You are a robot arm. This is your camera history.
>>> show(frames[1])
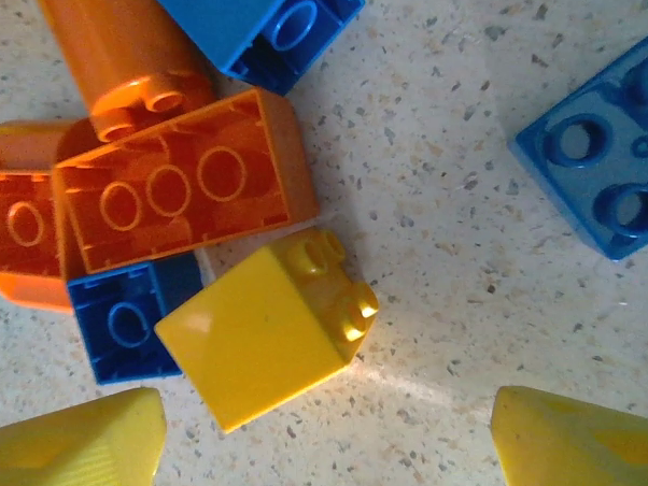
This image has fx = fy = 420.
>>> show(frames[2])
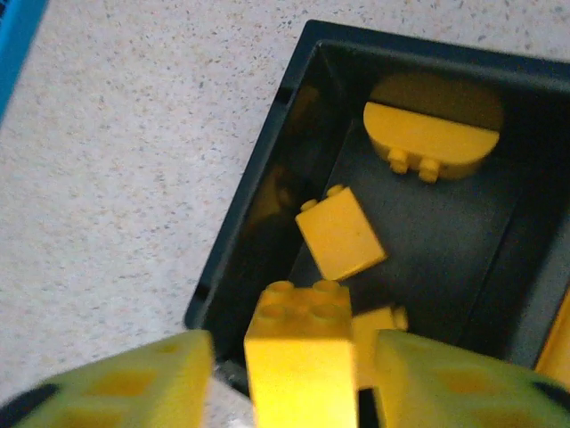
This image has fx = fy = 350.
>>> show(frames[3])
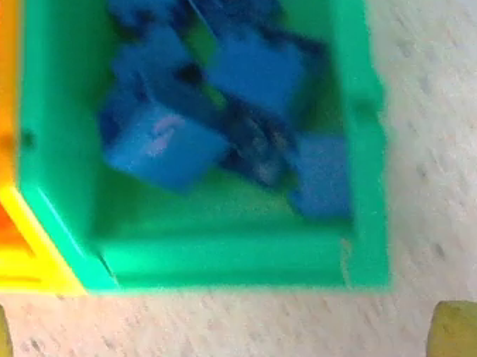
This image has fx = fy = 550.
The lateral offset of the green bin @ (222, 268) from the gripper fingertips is 3 millimeters right.
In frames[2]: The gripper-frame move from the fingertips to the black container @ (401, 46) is 42 millimeters right, 72 millimeters up and 78 millimeters forward.
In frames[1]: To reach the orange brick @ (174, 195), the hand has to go left.
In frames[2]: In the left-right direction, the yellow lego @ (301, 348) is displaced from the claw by 3 millimeters right.
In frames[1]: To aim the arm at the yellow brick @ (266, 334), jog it 13 millimeters left and 15 millimeters up.
